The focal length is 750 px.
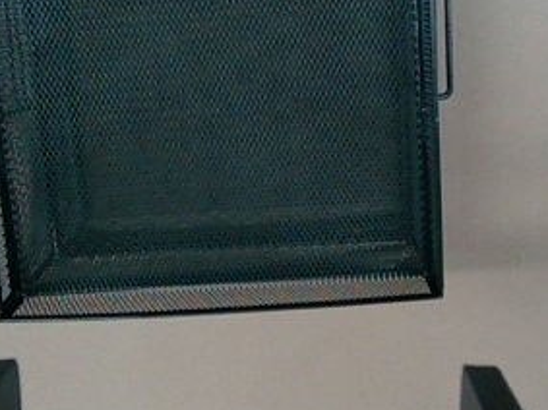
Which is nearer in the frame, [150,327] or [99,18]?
[99,18]

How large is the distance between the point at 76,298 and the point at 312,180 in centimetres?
19.2

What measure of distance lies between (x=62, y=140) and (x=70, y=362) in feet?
0.58

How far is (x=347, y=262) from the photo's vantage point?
1.484 feet

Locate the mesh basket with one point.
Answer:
(206, 14)

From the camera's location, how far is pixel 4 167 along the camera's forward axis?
1.398ft

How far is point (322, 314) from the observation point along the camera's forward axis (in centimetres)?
58.3

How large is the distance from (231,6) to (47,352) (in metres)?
0.30

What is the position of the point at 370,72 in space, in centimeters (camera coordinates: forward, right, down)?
(52.2, 6.9, -9.4)

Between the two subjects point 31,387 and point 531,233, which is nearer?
point 531,233

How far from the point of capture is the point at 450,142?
541mm

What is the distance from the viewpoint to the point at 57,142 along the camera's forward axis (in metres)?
0.55

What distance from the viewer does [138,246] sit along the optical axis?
0.56 meters

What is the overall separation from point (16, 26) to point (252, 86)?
0.564ft

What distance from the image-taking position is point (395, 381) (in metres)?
0.60

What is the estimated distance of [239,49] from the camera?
0.52 metres

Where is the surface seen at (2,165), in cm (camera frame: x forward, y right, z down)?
(42.4, -15.2, -2.3)

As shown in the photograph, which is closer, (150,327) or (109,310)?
(109,310)
